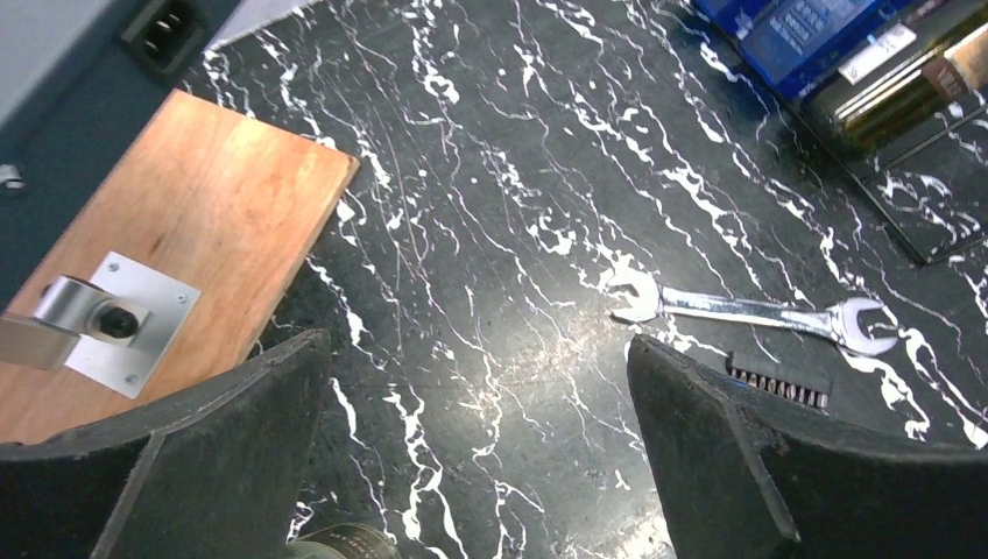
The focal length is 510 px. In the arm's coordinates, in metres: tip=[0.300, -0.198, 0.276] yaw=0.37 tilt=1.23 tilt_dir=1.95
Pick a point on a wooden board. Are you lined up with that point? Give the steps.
Wooden board: pixel (211, 206)
Spot straight below the gripper: (494, 421)
Gap right in the picture: about -0.257 m
Gap up in the picture: about 0.190 m
Picture right, in the arm's axes = (cos(yaw), sin(yaw)) = (cos(0.37), sin(0.37)) = (0.932, 0.362)
Picture up, in the arm's axes = (-sin(yaw), cos(yaw)) = (-0.362, 0.932)
Move = gap right * picture right + gap up * picture up = -0.257 * (0.932, 0.362) + 0.190 * (-0.362, 0.932) = (-0.308, 0.084) m
Goal = tip + move = (0.300, -0.198) + (-0.308, 0.084) = (-0.008, -0.114) m
Distance to move = sqrt((-0.308)^2 + 0.084^2) = 0.319 m
Lined up (within 0.02 m)? 0.319 >= 0.02, so no
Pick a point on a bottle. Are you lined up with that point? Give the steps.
Bottle: pixel (873, 105)
Spot straight below the gripper: (494, 421)
Gap right in the picture: about 0.300 m
Gap up in the picture: about 0.230 m
Picture right, in the arm's axes = (cos(yaw), sin(yaw)) = (cos(0.37), sin(0.37)) = (0.932, 0.362)
Picture up, in the arm's axes = (-sin(yaw), cos(yaw)) = (-0.362, 0.932)
Move = gap right * picture right + gap up * picture up = 0.300 * (0.932, 0.362) + 0.230 * (-0.362, 0.932) = (0.196, 0.323) m
Goal = tip + move = (0.300, -0.198) + (0.196, 0.323) = (0.496, 0.125) m
Distance to move = sqrt(0.196^2 + 0.323^2) = 0.378 m
Lined up (within 0.02 m)? 0.378 >= 0.02, so no
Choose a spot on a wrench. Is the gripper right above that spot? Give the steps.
Wrench: pixel (656, 299)
Spot straight below the gripper: (494, 421)
Gap right in the picture: about 0.135 m
Gap up in the picture: about 0.096 m
Picture right, in the arm's axes = (cos(yaw), sin(yaw)) = (cos(0.37), sin(0.37)) = (0.932, 0.362)
Picture up, in the arm's axes = (-sin(yaw), cos(yaw)) = (-0.362, 0.932)
Move = gap right * picture right + gap up * picture up = 0.135 * (0.932, 0.362) + 0.096 * (-0.362, 0.932) = (0.091, 0.138) m
Goal = tip + move = (0.300, -0.198) + (0.091, 0.138) = (0.391, -0.060) m
Distance to move = sqrt(0.091^2 + 0.138^2) = 0.165 m
Lined up (within 0.02 m)? 0.165 >= 0.02, so no
